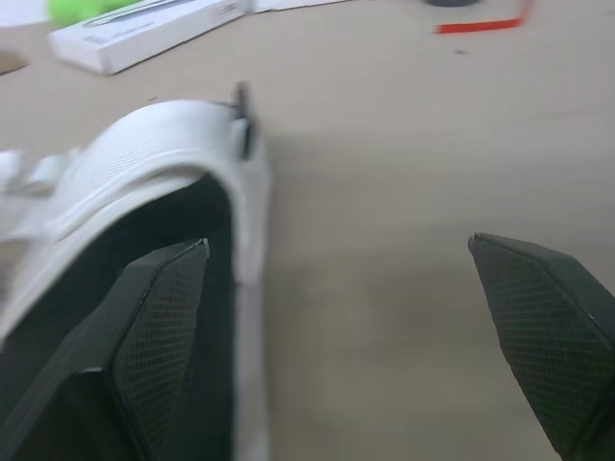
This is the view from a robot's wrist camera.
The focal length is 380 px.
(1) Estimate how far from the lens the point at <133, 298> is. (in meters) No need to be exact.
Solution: 0.06
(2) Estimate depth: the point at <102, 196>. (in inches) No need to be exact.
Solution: 5
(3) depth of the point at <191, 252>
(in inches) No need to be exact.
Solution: 3
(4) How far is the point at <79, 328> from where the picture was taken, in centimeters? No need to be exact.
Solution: 6
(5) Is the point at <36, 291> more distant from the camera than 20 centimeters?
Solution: No
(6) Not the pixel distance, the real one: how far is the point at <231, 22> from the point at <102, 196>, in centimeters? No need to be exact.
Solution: 36
